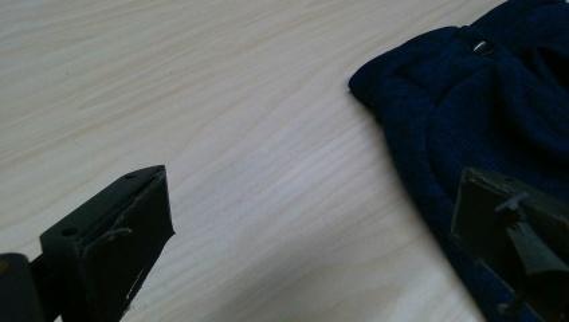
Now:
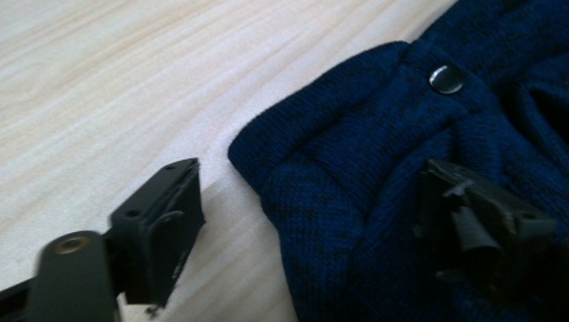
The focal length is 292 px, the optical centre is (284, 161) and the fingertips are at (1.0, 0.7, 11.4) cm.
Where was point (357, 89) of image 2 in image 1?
[429, 46]
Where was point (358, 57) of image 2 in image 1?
[429, 33]
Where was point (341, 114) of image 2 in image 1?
[420, 57]
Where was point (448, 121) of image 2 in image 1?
[484, 65]
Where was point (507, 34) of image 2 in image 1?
[522, 22]
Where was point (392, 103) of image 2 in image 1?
[449, 54]
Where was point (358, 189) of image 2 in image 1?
[432, 87]
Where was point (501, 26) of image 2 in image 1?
[518, 19]
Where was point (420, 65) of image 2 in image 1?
[466, 38]
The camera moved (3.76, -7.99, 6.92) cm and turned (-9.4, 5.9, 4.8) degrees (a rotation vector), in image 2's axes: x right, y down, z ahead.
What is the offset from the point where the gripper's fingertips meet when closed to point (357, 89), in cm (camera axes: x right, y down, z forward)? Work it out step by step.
In image 1: (429, 46)
Lens distortion: small
Corrected for the turn = (429, 46) rotated by (9.4, -5.9, -4.8) degrees = (391, -18)
Shift in y = -18 - 89 = -107 px
Pixels from centre = -18 - 161 = -179 px
Depth = (focal length × move down - pixels from centre × move ahead) / shift = (292 × (-7.99) - (-179) × 6.92) / (-107) = (-2333.08 - (-1238.68)) / (-107) = -1094.4 / (-107) = 10.2 cm
Right of the camera = (x - centre x) × depth / focal length = (357 - 284) × 10.2 / 292 = 2.5 cm
Down from the camera = (y - centre y) × depth / focal length = (89 - 161) × 10.2 / 292 = -2.5 cm
From the fingertips = (right, down, depth) - fingertips = (2.5, -2.5, 10.2) - (1.0, 0.7, 11.4) = (1.5, -3.2, -1.2) cm
Between the fingers? no
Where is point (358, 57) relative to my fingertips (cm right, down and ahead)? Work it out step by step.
In image 1: (429, 33)
Lens distortion: small
Corrected for the turn = (429, 33) rotated by (9.4, -5.9, -4.8) degrees = (391, -33)
Shift in y = -33 - 57 = -90 px
Pixels from centre = -33 - 161 = -194 px
Depth = (focal length × move down - pixels from centre × move ahead) / shift = (292 × (-7.99) - (-194) × 6.92) / (-90) = (-2333.08 - (-1342.48)) / (-90) = -990.6 / (-90) = 11.0 cm
Right of the camera = (x - centre x) × depth / focal length = (358 - 284) × 11.0 / 292 = 2.8 cm
Down from the camera = (y - centre y) × depth / focal length = (57 - 161) × 11.0 / 292 = -3.9 cm
From the fingertips = (right, down, depth) - fingertips = (2.8, -3.9, 11.0) - (1.0, 0.7, 11.4) = (1.8, -4.6, -0.4) cm
Between the fingers? no
